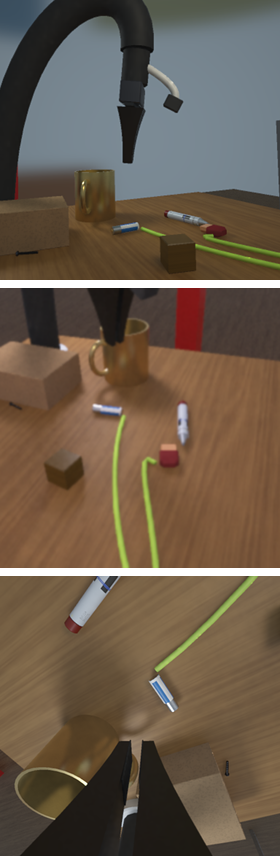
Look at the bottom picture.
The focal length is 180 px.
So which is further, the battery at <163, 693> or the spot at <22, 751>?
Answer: The spot at <22, 751>.
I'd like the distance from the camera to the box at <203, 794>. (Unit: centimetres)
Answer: 22.7 cm.
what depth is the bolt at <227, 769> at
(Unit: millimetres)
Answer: 274 mm.
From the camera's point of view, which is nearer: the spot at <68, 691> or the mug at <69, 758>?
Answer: The mug at <69, 758>.
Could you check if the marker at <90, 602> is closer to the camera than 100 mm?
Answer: No.
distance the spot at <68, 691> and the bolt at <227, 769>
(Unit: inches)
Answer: 10.5 in.
